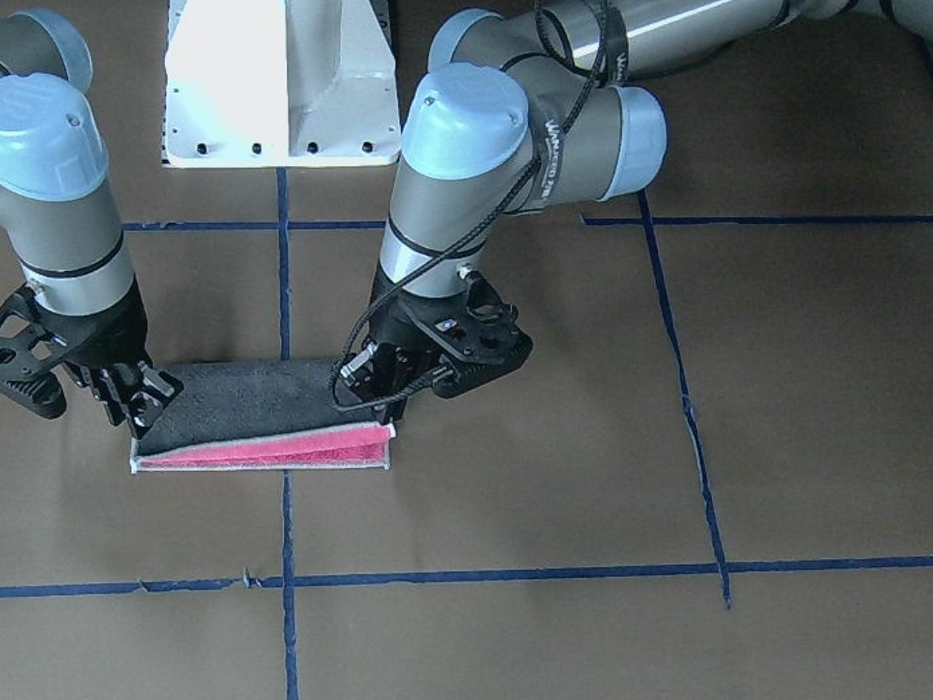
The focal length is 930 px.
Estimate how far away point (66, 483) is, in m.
0.865
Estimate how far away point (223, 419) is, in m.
0.886
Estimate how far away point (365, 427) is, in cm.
87.6
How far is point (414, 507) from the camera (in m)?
0.871
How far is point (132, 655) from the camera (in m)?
0.804
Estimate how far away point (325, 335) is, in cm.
94.0
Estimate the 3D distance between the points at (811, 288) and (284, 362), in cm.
57.1
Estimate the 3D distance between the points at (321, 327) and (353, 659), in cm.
34.0
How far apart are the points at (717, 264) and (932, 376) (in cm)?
24.4
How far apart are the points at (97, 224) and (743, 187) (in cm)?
77.3
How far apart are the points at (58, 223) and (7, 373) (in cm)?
11.9
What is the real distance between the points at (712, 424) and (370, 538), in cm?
36.4
